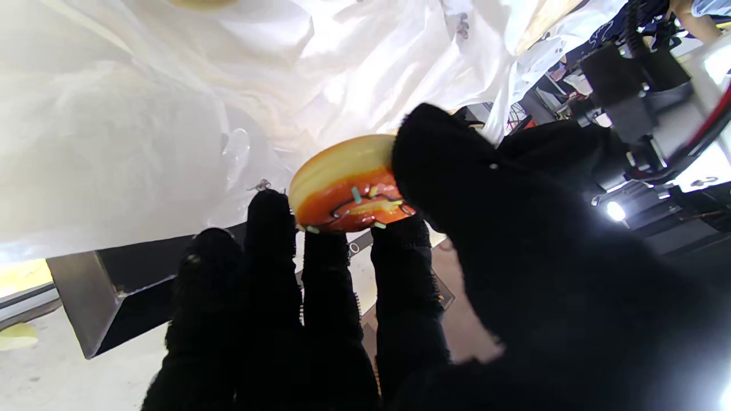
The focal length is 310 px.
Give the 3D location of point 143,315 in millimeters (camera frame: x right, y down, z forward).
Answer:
(-180, 97, 268)

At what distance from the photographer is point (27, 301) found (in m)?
0.41

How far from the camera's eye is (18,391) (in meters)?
0.36

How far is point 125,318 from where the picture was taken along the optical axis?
0.835ft

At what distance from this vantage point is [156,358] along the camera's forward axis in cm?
43.9

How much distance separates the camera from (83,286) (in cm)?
18.4

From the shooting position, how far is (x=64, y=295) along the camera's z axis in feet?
0.74

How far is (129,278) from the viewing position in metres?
0.16

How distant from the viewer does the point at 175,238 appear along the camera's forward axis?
18.4cm

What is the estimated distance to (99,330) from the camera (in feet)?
0.64
